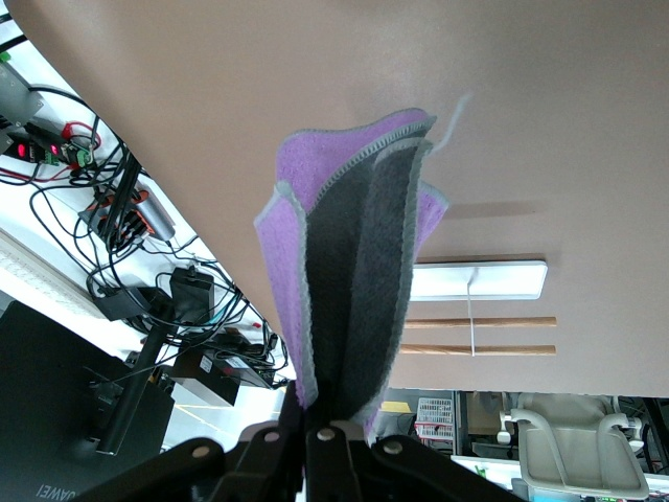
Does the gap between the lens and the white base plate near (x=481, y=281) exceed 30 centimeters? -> yep
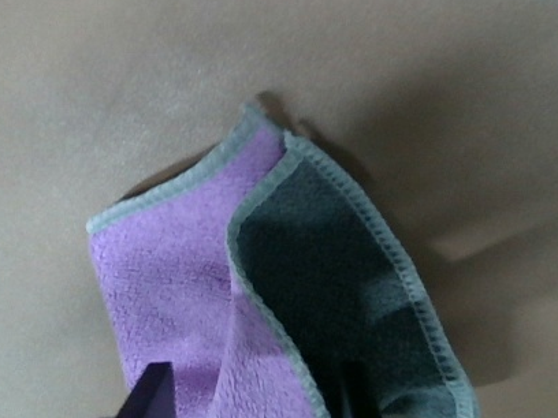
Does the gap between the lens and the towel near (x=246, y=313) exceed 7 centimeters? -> yep
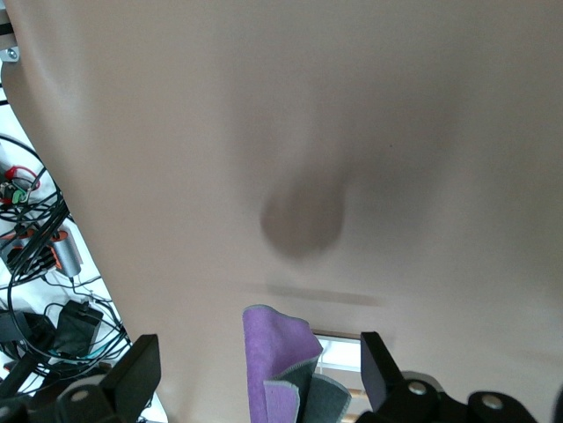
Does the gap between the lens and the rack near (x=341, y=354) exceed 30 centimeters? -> yep
